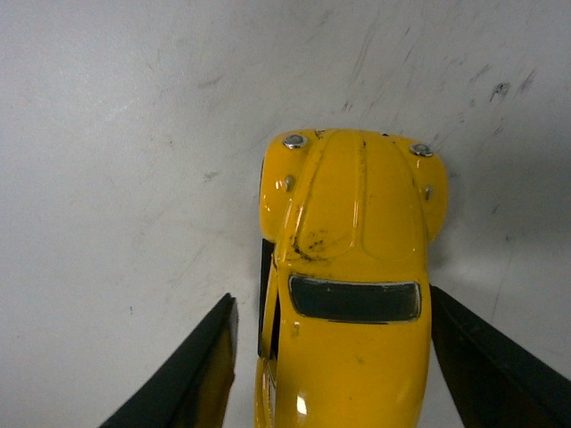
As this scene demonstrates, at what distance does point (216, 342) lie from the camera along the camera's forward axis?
78mm

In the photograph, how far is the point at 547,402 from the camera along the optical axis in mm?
61

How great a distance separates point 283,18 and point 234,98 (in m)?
0.026

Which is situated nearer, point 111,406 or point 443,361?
point 443,361

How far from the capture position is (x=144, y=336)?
0.399ft

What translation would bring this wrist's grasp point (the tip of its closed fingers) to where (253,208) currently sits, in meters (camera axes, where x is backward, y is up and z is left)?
(-0.009, 0.026, 0.018)

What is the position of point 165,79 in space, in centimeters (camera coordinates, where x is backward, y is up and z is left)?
(-10.0, 3.9, 3.4)

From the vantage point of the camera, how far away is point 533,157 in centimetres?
10.7

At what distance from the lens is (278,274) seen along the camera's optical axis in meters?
0.082

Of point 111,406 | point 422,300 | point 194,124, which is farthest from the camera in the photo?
point 111,406

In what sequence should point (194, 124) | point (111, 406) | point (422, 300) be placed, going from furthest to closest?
point (111, 406), point (194, 124), point (422, 300)

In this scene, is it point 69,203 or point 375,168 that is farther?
point 69,203

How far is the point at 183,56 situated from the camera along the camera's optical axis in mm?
99

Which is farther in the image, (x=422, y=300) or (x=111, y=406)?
(x=111, y=406)

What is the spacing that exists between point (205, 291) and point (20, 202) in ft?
0.209

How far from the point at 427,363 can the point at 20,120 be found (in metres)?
0.128

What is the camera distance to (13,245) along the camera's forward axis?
0.113 metres

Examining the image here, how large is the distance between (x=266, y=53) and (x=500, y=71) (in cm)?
6.7

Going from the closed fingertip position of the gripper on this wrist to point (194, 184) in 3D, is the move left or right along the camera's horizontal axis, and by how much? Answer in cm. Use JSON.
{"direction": "left", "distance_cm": 3.6}

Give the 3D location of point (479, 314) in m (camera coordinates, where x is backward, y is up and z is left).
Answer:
(-0.120, -0.033, -0.066)

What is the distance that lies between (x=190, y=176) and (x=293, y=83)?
0.041 m

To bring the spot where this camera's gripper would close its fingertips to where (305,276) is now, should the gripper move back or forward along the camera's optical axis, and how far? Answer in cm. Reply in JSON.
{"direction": "back", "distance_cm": 1.9}

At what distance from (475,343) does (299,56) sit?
0.084 metres

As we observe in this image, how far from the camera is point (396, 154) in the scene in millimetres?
86

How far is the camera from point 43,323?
0.398ft

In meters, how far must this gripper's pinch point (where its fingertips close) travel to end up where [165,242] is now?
0.050

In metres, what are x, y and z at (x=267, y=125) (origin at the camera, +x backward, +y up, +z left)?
(-0.103, 0.027, 0.005)
